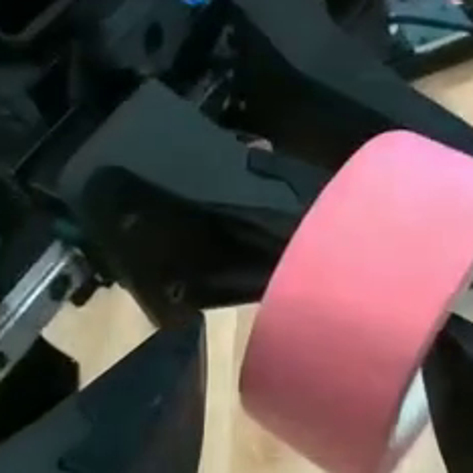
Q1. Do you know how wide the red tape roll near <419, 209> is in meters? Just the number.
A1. 0.026

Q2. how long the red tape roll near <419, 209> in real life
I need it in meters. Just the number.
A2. 0.055

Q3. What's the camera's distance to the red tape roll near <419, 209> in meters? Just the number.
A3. 0.099

